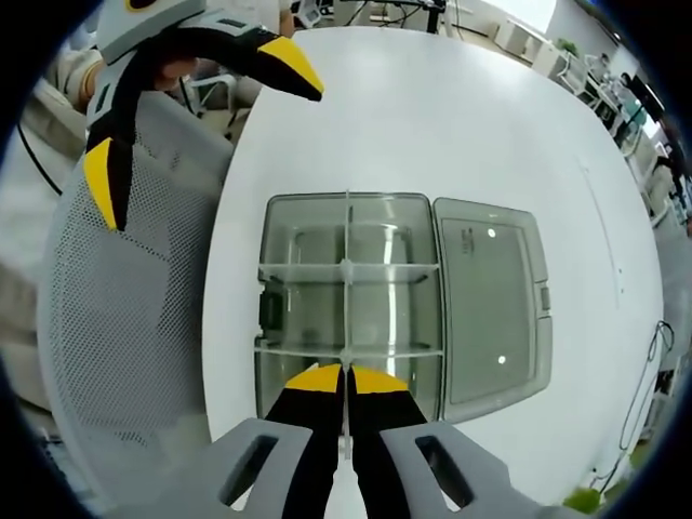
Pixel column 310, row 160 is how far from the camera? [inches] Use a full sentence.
Pixel column 310, row 160 lies at roughly 8.5 in from the camera.

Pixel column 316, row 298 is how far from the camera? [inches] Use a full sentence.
Pixel column 316, row 298 lies at roughly 7.0 in from the camera.

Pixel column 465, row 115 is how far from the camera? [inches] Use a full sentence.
Pixel column 465, row 115 lies at roughly 9.2 in from the camera.

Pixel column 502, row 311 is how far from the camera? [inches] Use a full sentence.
Pixel column 502, row 311 lies at roughly 5.7 in from the camera.

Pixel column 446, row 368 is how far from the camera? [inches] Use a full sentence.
Pixel column 446, row 368 lies at roughly 4.9 in from the camera.

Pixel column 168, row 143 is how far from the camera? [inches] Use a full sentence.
Pixel column 168, row 143 lies at roughly 6.2 in from the camera.

